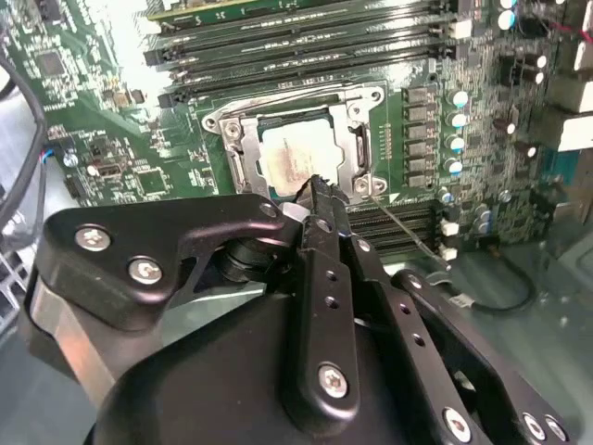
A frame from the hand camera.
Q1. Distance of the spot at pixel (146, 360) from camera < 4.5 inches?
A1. yes

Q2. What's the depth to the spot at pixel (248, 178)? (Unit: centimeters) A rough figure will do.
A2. Roughly 22 centimeters.

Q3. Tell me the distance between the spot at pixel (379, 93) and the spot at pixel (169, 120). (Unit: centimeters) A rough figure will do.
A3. About 12 centimeters.

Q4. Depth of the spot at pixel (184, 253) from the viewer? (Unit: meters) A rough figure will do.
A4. About 0.08 meters.

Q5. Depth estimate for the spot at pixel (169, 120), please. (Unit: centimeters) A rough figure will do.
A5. It's about 21 centimeters away.

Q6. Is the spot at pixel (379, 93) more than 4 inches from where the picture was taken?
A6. yes

